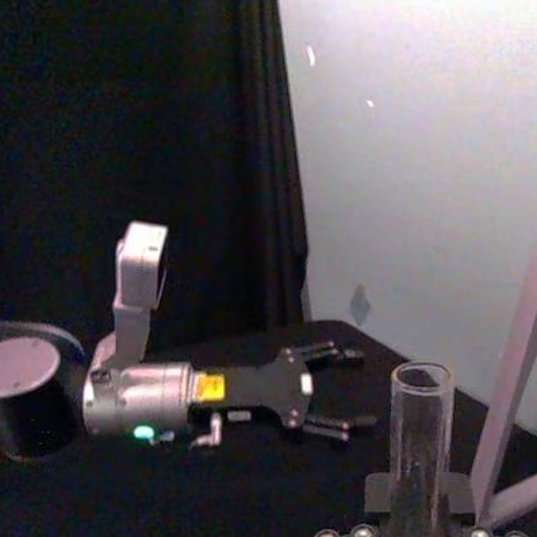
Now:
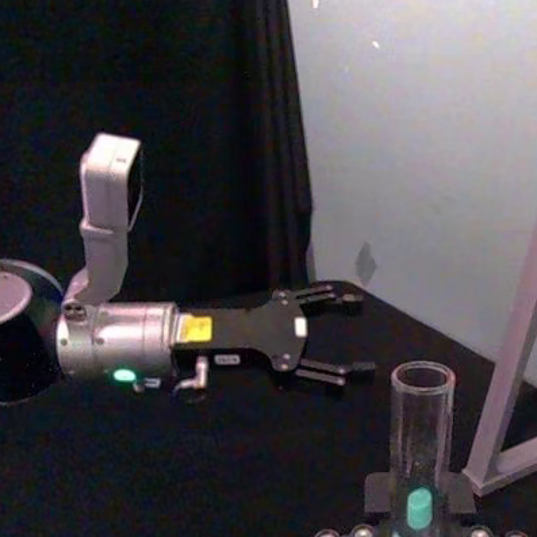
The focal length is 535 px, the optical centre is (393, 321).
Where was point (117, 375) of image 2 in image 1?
[136, 432]
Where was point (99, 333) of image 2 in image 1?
[122, 394]
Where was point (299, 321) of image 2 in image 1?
[305, 378]
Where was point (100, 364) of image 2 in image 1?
[122, 423]
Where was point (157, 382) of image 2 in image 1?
[171, 435]
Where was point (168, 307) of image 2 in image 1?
[185, 368]
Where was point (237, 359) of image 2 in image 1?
[248, 415]
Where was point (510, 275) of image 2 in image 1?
[498, 324]
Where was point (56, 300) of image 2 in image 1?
[80, 363]
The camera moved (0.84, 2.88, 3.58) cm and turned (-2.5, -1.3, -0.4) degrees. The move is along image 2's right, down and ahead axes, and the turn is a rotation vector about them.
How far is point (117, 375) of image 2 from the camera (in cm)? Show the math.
Match in image 1: (136, 432)
Lens distortion: small
With the camera's turn undone = (136, 432) rotated by (2.5, 1.3, 0.4) degrees = (152, 405)
Parallax in x = 152 - 117 = 35 px
Pixels from centre = 152 - 393 = -241 px
Depth = (focal length * move right - pixels from centre * move ahead) / parallax = (535 * 0.84 - (-241) * 3.58) / 35 = (449.4 - (-862.78)) / 35 = 1312.18 / 35 = 37.5 cm
